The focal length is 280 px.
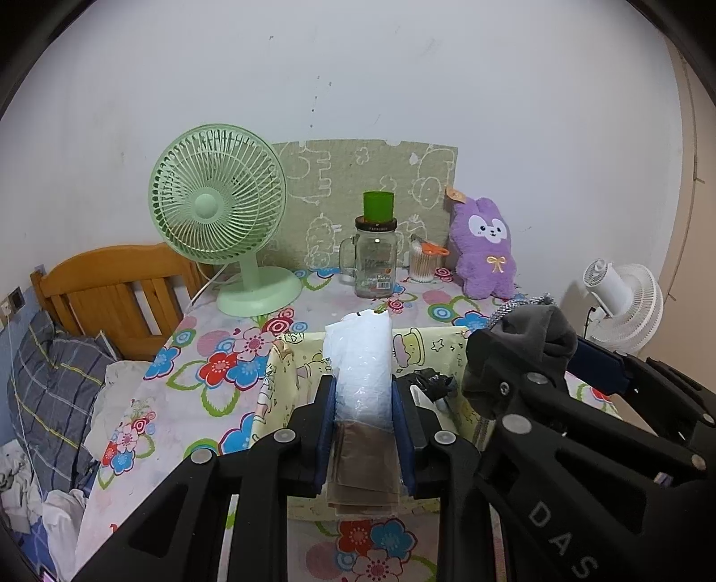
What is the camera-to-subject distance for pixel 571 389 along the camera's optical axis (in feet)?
1.012

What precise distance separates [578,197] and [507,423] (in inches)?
32.64

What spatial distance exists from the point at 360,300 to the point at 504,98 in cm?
56.8

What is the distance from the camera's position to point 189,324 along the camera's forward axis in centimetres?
44.1

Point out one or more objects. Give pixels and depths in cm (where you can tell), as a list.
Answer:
- clear plastic packet [360,371]
- pale yellow fabric box [286,371]: 25.7 cm

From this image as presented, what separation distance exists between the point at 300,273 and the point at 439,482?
57.6cm

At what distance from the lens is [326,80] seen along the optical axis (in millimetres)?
398

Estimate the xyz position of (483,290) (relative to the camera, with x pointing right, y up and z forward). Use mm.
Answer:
(239, 44, 500)

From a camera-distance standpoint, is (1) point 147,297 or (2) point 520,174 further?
(1) point 147,297

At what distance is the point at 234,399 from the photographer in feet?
1.022

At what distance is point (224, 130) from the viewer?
268mm

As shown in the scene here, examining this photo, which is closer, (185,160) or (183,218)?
(185,160)

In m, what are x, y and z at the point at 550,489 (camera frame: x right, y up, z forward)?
(0.034, -0.032, 0.033)

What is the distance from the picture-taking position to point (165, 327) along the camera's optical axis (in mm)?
655

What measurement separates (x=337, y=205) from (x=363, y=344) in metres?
0.496

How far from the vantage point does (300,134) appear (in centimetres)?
46.2

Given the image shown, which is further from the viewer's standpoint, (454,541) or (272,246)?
(272,246)

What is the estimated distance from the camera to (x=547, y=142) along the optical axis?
1.519 feet
